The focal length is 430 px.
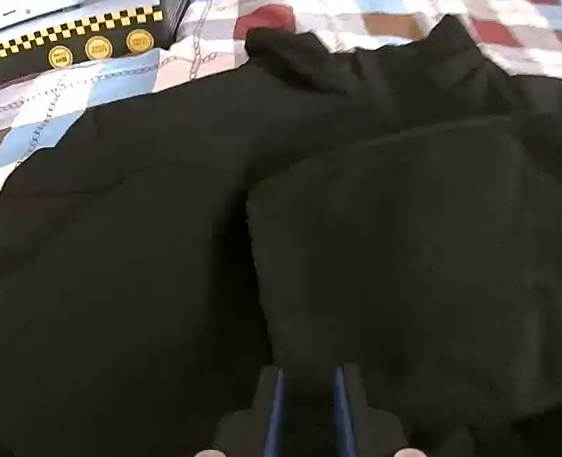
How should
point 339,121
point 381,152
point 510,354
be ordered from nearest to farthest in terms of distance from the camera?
point 510,354 → point 381,152 → point 339,121

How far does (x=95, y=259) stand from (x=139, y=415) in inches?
2.89

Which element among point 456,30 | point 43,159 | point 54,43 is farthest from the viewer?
point 54,43

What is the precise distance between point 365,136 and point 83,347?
0.672ft

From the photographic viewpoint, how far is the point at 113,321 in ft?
0.52

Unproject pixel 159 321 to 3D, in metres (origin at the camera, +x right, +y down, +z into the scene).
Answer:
(-0.048, 0.036, 0.160)

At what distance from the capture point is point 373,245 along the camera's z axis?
0.16 metres

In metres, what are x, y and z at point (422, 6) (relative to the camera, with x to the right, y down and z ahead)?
(0.186, -0.306, 0.500)

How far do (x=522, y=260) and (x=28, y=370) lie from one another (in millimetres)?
206

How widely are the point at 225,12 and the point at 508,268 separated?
18.51 inches

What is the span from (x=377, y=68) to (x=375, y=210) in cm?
18.5

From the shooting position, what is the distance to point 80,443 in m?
0.14

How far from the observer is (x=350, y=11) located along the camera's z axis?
19.06 inches

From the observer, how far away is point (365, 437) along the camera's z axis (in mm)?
79

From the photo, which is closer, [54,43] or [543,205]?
[543,205]

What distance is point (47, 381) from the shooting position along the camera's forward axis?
0.480 feet

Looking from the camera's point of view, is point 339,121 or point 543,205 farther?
point 339,121

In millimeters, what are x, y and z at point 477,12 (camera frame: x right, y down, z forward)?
(270, -313, 502)

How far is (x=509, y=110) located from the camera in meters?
0.27

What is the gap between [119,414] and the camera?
14.1 centimetres

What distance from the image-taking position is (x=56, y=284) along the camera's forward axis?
0.17 m

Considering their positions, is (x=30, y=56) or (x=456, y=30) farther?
(x=30, y=56)

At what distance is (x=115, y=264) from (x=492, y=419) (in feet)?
0.55
